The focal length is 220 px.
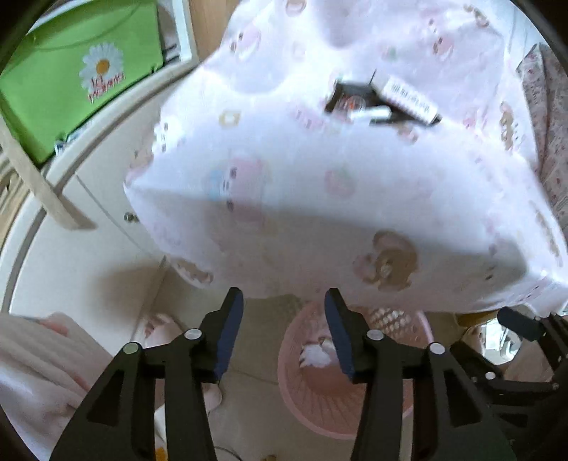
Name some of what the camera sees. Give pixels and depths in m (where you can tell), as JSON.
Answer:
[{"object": "cartoon-print cloth", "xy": [320, 160], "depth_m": 0.152}, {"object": "green daisy-print storage box", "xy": [82, 71]}]

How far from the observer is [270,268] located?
21.7 centimetres

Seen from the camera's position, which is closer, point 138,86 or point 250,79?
point 250,79

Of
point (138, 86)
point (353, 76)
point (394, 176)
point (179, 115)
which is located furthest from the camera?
point (138, 86)

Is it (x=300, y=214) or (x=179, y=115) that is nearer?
(x=300, y=214)

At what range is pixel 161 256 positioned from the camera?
51.3cm

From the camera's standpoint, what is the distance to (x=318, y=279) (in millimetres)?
210

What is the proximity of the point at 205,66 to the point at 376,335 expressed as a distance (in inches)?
11.32

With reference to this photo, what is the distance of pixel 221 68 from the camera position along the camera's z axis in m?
0.184

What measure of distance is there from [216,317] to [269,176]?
96 millimetres

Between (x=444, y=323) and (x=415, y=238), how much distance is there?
54.0cm

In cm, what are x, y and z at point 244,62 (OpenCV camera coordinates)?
(-4.1, -19.0, 17.9)

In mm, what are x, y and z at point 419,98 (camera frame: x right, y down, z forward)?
(145, -146, 163)

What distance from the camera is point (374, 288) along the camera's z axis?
194 millimetres

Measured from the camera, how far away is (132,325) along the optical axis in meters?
0.421

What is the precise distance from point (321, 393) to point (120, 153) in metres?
0.624

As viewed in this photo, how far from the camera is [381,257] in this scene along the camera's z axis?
14.4 cm

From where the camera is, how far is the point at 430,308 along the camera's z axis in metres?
0.202
